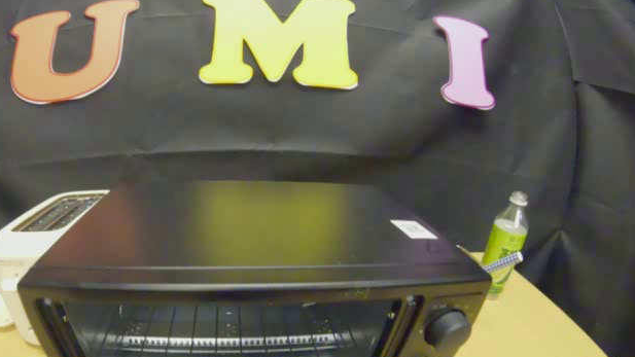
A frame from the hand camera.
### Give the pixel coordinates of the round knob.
447,327

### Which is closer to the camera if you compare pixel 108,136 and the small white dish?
not in view

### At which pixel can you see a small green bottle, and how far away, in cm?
505,241, 47.7 centimeters

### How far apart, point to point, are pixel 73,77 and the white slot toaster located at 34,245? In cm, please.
58.4 centimeters

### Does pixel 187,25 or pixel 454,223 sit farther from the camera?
pixel 454,223

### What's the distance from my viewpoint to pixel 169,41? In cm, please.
67.9 centimeters

